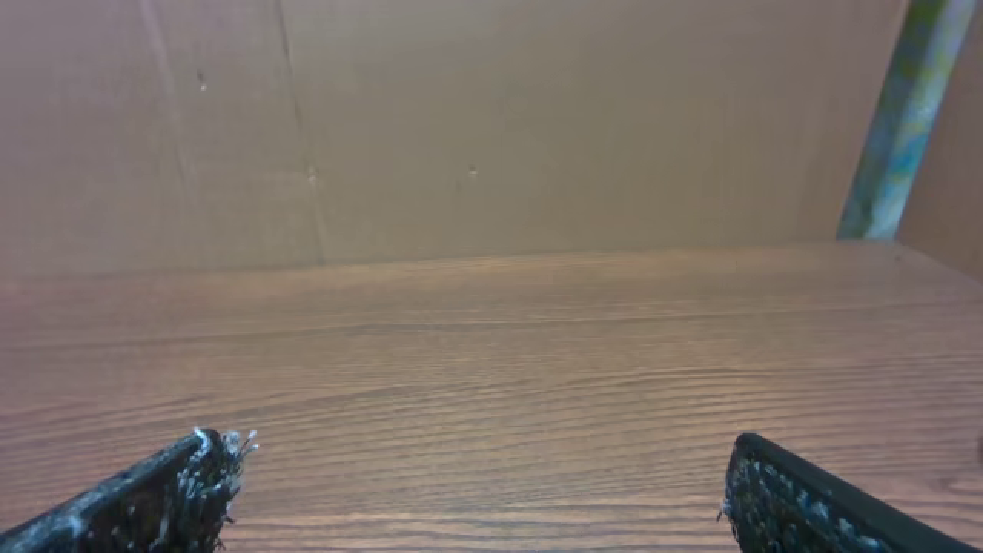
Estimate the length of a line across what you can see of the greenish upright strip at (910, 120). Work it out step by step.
Physical span ≈ 6.8 cm
Edge pixels: (876, 109), (931, 127)
Apparent span = √((931 − 876)² + (127 − 109)²) = 58 px
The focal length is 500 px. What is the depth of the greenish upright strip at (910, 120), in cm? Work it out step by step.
Depth = focal length × physical span ÷ apparent span = 500 × 6.8 ÷ 58 = 58.6 cm
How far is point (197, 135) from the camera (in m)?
0.568
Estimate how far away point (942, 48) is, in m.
0.546
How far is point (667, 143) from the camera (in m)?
0.585
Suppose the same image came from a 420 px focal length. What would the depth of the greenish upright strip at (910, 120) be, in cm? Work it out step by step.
Depth = focal length × physical span ÷ apparent span = 420 × 6.8 ÷ 58 = 49.2 cm
